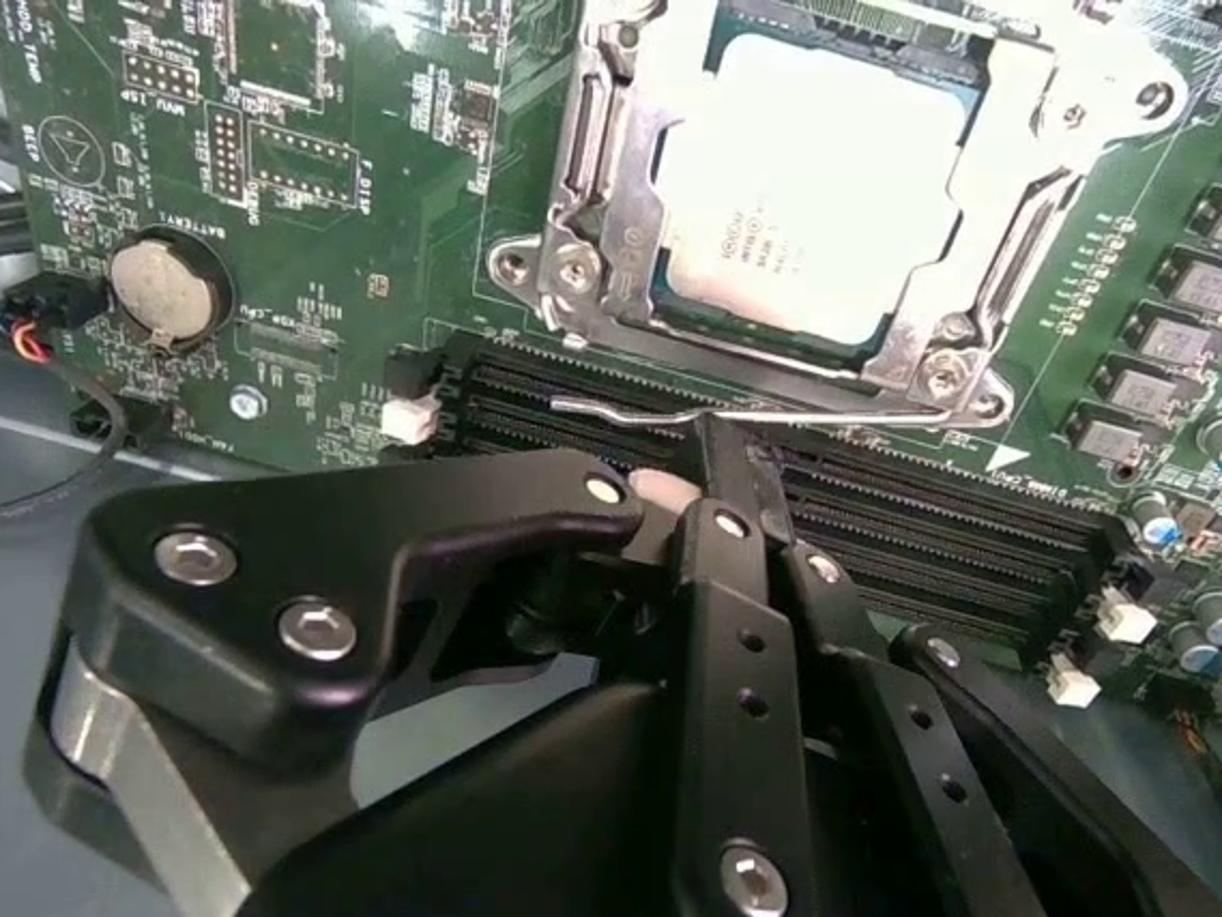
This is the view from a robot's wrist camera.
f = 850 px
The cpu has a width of 4.9 cm.
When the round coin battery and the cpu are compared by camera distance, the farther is the round coin battery.
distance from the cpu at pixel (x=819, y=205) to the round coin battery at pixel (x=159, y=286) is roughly 12.7 cm
